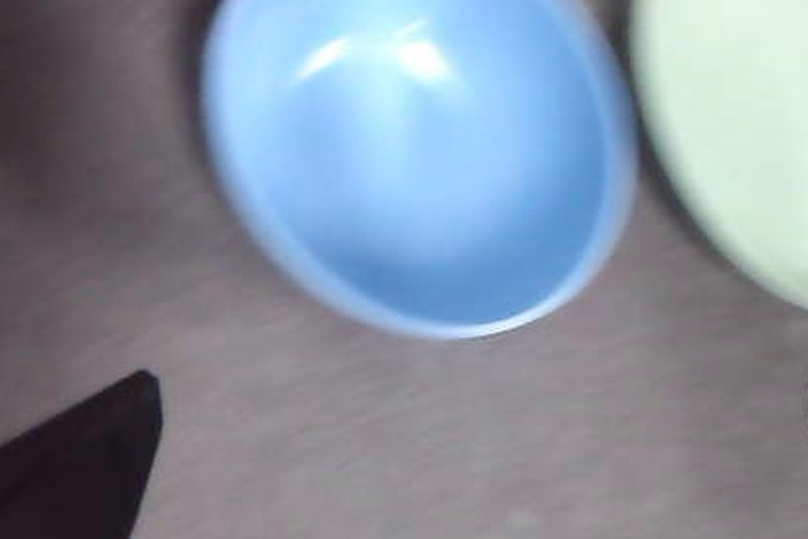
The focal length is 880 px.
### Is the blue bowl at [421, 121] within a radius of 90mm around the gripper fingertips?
No

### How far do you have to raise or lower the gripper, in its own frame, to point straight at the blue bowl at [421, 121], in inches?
0.8in down

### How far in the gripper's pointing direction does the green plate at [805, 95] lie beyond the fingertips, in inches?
12.1in

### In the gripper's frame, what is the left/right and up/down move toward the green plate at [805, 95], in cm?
15.1cm right, then 4.0cm down

